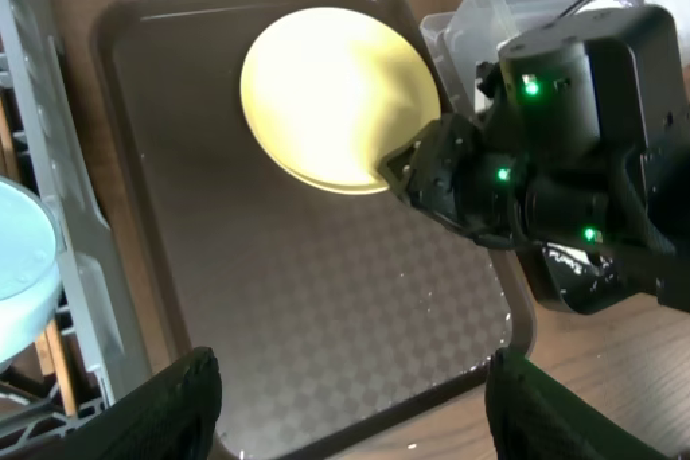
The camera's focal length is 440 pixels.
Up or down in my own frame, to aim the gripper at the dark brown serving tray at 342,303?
Down
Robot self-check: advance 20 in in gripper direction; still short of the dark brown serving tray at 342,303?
No
